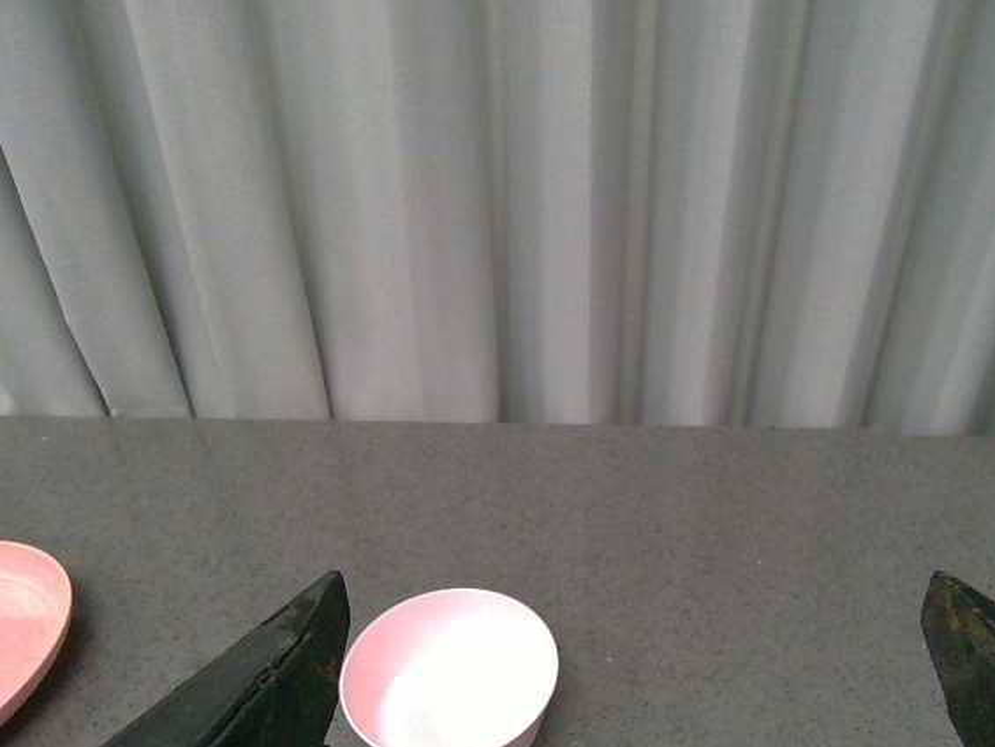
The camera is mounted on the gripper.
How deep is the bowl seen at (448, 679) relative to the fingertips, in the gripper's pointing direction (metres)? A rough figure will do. Roughly 0.23 meters
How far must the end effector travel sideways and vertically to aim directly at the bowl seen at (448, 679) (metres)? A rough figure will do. Left: 0.08 meters, then down: 0.29 meters
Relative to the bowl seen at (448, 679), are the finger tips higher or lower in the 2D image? Higher
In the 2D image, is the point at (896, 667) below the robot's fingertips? Yes
